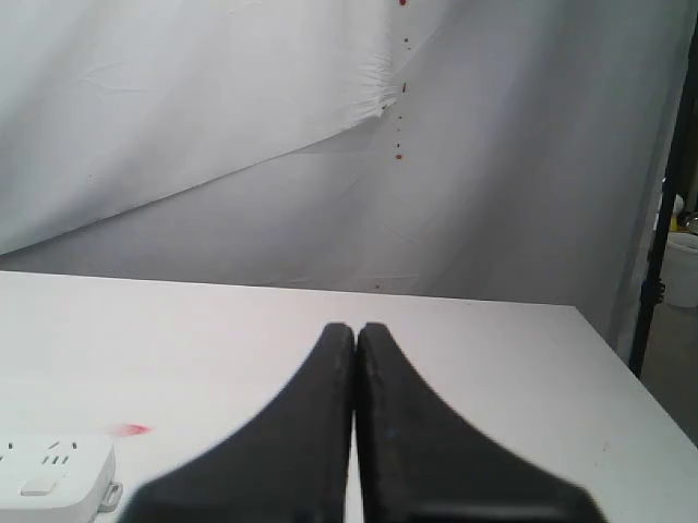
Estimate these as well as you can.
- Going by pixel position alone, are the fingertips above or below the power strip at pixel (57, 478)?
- above
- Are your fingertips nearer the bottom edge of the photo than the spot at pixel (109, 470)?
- no
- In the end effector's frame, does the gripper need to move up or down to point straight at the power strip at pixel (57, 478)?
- down
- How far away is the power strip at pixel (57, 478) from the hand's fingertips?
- 0.319 m
